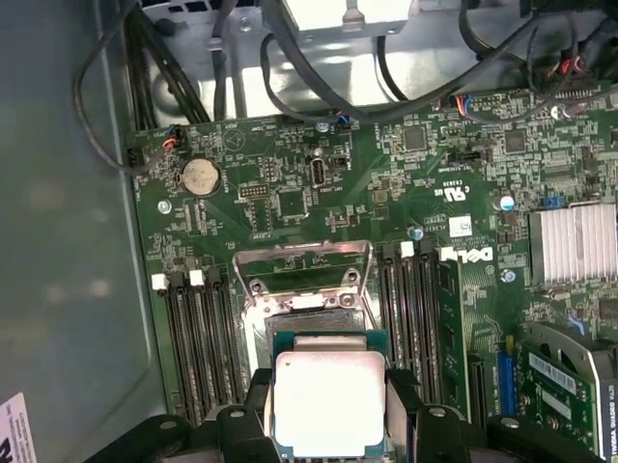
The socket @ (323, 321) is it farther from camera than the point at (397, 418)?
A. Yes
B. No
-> A. Yes
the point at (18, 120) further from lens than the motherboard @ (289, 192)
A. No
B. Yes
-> A. No
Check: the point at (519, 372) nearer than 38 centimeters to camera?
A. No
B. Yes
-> B. Yes
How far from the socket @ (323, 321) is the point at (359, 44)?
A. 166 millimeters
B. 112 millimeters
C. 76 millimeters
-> A. 166 millimeters
